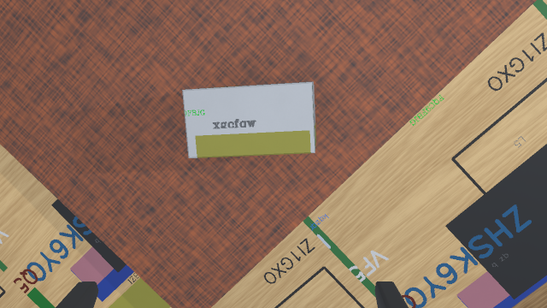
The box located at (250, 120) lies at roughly 26 centimetres from the camera.
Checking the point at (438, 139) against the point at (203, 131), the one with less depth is the point at (203, 131).
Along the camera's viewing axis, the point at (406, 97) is 31 centimetres out.
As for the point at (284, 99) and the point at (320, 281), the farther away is the point at (320, 281).
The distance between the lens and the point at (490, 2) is 30 centimetres.
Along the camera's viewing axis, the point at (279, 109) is 26 centimetres out.
